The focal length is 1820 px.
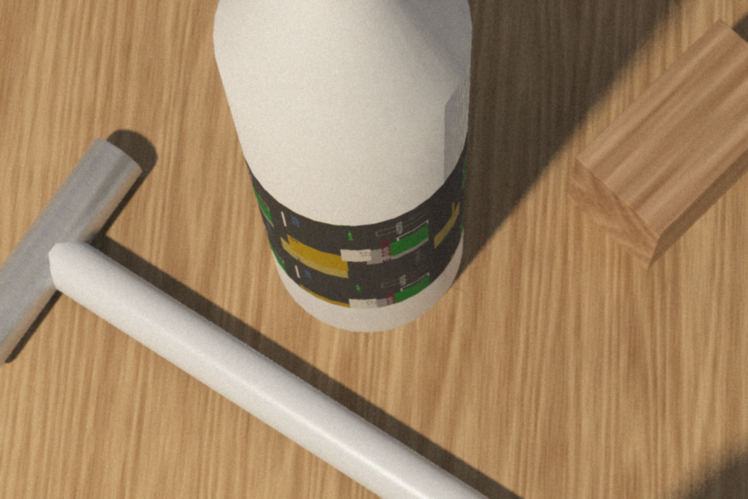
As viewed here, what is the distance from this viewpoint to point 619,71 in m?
0.860

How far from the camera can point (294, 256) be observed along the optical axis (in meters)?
0.747

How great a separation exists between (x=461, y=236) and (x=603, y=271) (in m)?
0.074

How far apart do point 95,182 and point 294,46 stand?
26.9cm

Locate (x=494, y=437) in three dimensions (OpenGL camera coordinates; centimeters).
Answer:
(5.4, -8.3, -81.0)

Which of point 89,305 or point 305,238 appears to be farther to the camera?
point 89,305

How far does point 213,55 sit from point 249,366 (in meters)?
0.163

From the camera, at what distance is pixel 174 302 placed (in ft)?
2.665

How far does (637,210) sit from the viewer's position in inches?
30.83

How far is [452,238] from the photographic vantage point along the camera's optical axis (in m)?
0.766

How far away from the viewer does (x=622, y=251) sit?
0.833m

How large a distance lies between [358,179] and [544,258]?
0.221m

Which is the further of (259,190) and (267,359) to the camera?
(267,359)

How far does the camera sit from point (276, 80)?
591mm

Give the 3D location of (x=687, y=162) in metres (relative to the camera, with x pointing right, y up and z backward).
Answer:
(0.136, 0.038, -0.789)

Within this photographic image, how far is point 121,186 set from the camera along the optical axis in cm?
83.1

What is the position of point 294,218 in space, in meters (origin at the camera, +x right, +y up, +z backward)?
(-0.030, 0.012, -0.690)

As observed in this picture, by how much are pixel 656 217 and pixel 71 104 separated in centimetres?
28.3

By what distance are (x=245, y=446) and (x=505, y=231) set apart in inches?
6.07

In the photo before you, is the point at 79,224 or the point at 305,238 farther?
the point at 79,224

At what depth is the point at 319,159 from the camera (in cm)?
61.3
